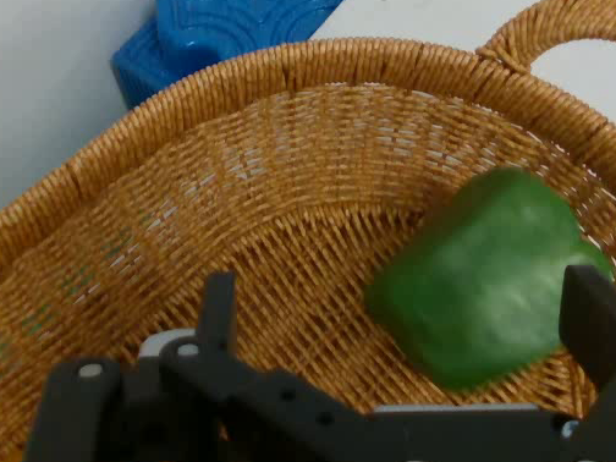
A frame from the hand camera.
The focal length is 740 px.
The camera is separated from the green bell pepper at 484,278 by 10.3 inches.
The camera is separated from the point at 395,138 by 13.0 inches.
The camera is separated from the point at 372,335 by 12.6 inches.
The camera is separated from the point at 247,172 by 12.7 inches.
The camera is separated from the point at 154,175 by 11.9 inches.
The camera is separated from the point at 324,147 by 12.9 inches.
